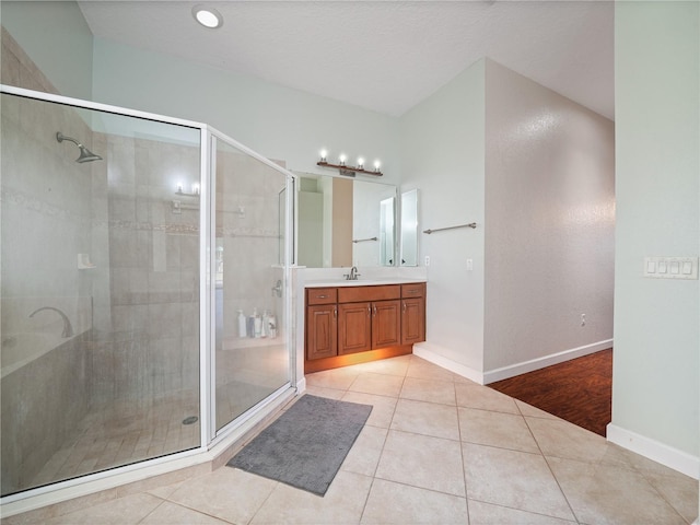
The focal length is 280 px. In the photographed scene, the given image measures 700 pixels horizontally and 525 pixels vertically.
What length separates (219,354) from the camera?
174 centimetres

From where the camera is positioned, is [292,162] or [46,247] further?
[292,162]

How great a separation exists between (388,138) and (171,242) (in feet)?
8.78

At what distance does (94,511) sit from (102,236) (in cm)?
144

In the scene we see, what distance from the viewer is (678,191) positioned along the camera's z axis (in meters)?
1.44

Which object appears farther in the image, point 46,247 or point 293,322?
point 293,322

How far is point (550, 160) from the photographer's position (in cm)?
284

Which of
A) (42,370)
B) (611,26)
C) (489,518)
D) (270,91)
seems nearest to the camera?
(489,518)

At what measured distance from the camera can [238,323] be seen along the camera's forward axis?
81.0 inches

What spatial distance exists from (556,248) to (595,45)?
172cm

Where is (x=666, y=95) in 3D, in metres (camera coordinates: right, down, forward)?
(1.63, -0.86, 1.47)

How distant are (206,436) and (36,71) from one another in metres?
2.17

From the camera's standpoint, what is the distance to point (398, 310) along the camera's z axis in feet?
9.65

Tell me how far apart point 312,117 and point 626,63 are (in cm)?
247

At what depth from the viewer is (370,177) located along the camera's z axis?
3398 millimetres

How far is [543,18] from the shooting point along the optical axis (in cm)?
204

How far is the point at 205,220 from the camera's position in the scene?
1547 mm

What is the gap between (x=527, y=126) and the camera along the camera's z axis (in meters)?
2.69

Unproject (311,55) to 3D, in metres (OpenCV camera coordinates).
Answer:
(-0.33, -1.78, 2.44)

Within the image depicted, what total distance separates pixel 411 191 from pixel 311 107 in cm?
143

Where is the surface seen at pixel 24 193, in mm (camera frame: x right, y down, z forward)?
(-1570, -335, 1375)

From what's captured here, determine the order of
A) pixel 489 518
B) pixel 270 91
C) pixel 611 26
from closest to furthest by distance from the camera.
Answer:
pixel 489 518 < pixel 611 26 < pixel 270 91
